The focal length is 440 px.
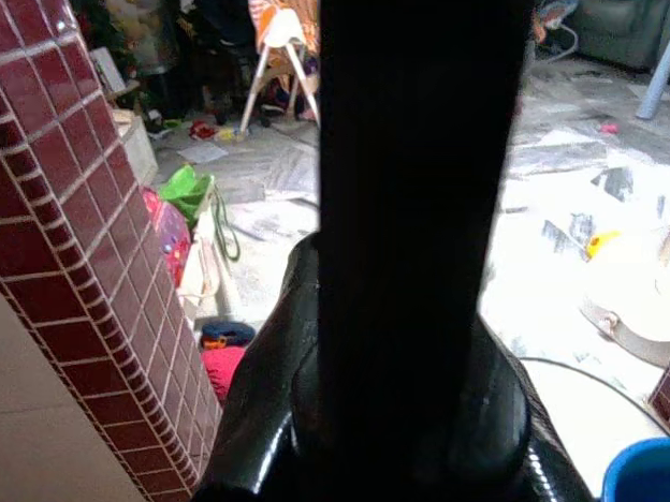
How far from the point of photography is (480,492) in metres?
0.060

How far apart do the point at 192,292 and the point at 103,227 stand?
435 millimetres

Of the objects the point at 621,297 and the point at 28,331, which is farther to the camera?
the point at 621,297

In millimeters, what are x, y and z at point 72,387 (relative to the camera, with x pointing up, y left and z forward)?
(-138, 265, 442)

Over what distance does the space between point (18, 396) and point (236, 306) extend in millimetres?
777

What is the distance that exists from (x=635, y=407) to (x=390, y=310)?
1.153 metres

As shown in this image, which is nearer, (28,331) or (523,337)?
(28,331)

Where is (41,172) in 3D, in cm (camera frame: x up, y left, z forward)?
(5.9, 22.0, 32.7)

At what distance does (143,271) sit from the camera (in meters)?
0.489

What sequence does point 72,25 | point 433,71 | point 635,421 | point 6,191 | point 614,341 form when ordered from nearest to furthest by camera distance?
point 433,71 < point 6,191 < point 72,25 < point 635,421 < point 614,341

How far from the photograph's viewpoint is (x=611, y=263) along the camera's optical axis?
1.170m

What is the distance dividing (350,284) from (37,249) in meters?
0.373

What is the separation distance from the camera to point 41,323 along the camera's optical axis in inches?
15.35

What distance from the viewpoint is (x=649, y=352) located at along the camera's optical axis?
102.4cm

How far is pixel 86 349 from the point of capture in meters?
0.411

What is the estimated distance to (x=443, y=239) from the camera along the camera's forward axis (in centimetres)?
5.8

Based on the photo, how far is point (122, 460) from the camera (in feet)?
1.711

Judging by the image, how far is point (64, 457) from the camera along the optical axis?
1.716 ft

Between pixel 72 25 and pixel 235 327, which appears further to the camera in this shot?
pixel 235 327

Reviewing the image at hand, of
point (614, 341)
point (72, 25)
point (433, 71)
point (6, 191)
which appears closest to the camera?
point (433, 71)

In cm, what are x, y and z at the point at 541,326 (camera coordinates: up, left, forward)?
(-20.2, -54.9, 116.3)

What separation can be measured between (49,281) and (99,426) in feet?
0.669

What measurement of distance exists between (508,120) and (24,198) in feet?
1.208
